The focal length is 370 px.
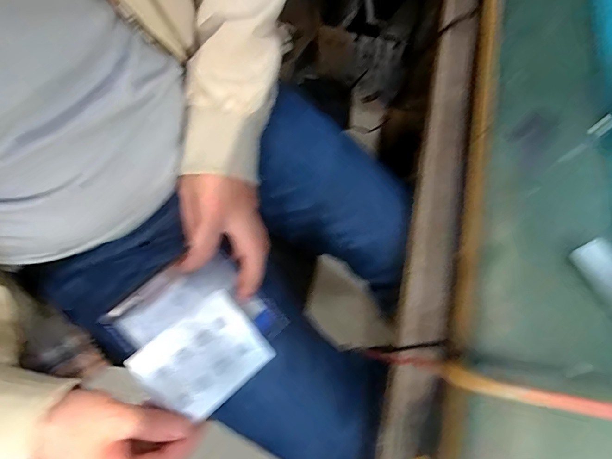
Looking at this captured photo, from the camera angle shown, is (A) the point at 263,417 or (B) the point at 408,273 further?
(A) the point at 263,417

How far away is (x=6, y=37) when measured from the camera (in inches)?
8.78

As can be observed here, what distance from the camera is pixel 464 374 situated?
16.9 centimetres

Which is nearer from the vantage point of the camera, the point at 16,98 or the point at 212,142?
the point at 16,98

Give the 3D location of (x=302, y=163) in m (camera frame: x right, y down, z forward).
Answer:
(-0.004, -0.081, 0.452)

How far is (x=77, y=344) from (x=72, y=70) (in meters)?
0.36

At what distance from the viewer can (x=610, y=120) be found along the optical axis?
20.5cm

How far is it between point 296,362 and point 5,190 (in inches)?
12.10

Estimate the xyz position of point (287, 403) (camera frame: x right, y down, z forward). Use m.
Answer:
(-0.020, 0.184, 0.392)

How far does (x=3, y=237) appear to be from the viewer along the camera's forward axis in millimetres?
301

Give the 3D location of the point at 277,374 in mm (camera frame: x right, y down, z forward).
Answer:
(-31, 157, 400)

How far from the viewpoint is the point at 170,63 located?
0.34m

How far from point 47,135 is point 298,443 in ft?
1.20

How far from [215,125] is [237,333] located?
0.20 metres

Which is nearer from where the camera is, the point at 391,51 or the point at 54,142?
the point at 54,142

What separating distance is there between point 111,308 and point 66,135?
179mm

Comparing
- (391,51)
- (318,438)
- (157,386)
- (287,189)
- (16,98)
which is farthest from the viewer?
(391,51)

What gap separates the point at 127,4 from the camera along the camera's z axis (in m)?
0.26

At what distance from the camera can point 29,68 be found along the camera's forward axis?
0.24 metres

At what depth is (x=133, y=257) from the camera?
392mm

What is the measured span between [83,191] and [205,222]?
10.1 cm

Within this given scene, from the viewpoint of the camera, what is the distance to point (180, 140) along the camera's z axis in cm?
35.5

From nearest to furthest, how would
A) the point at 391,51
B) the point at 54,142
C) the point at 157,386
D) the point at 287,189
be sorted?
the point at 54,142 → the point at 157,386 → the point at 287,189 → the point at 391,51
